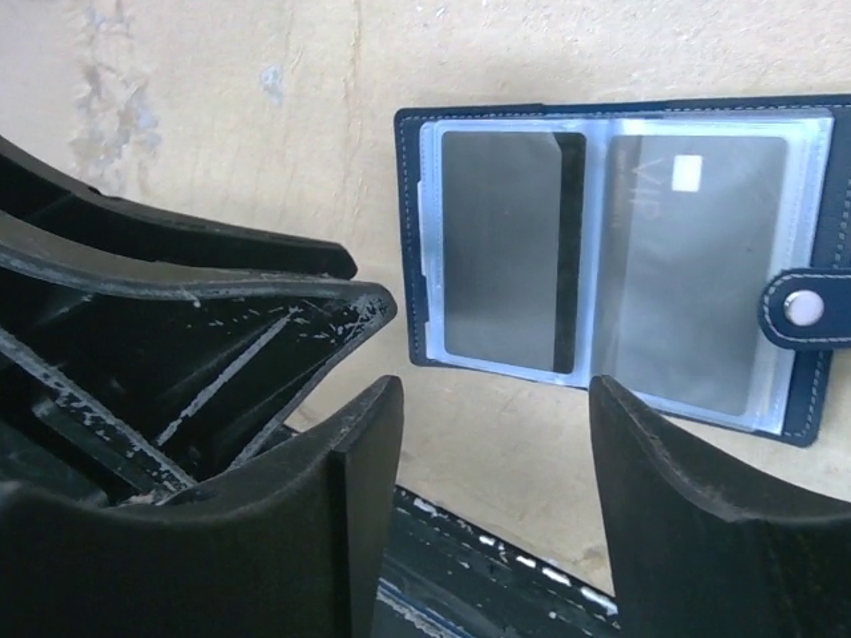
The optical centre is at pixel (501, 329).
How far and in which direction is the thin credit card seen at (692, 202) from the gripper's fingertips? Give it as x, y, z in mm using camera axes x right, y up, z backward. (61, 55, -30)
